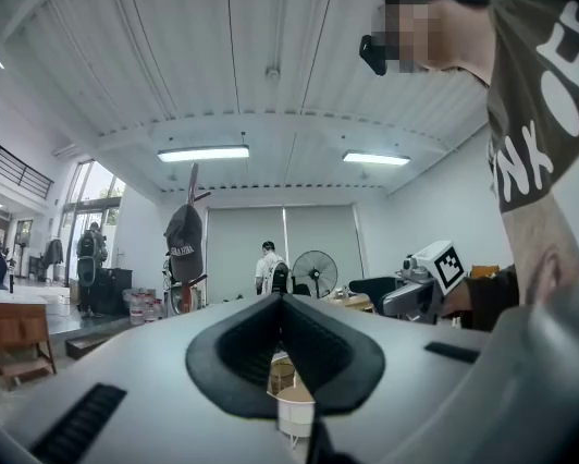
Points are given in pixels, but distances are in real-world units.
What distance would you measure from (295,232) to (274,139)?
2.116 metres

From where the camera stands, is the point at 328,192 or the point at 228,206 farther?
the point at 328,192

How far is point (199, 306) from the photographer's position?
110.09 inches

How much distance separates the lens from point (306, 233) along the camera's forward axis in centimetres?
376.1

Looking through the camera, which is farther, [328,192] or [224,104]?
[328,192]

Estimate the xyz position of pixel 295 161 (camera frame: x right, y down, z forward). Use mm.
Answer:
(115, -1220, 2697)

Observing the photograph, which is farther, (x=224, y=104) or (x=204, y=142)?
(x=204, y=142)

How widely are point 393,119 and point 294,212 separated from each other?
2651mm

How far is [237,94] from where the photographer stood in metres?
1.319

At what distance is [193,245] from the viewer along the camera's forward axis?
55.1 cm

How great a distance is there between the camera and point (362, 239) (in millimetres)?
3846

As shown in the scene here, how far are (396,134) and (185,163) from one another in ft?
11.418

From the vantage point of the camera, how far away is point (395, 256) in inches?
154.00

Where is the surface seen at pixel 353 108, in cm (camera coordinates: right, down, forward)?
(80.7, -148.4, 162.8)

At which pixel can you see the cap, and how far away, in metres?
[184, 246], 0.524 metres

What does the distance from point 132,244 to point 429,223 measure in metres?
6.625

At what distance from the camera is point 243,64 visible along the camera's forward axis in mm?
1011

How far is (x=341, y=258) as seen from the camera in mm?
3796
